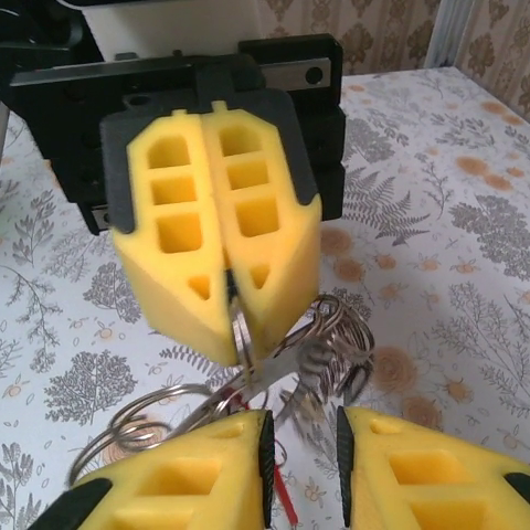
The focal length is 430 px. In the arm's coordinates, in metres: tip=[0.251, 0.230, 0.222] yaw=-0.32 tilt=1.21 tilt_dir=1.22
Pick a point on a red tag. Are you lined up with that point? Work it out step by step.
Red tag: pixel (284, 500)
Where the gripper would land, going straight down: below the picture
Offset right in the picture ≈ 0.005 m
Offset up in the picture ≈ 0.041 m
Picture right, in the arm's axes = (cos(yaw), sin(yaw)) = (cos(-0.32), sin(-0.32)) = (0.949, -0.315)
Picture up, in the arm's axes = (-sin(yaw), cos(yaw)) = (0.315, 0.949)
Move = offset right × picture right + offset up × picture up = 0.005 × (0.949, -0.315) + 0.041 × (0.315, 0.949) = (0.018, 0.037) m
New position = tip + move = (0.251, 0.230) + (0.018, 0.037) = (0.269, 0.267) m
Length of the move = √(0.018² + 0.037²) = 0.041 m
Lined up (within 0.02 m)? 0.041 ≥ 0.02, so no
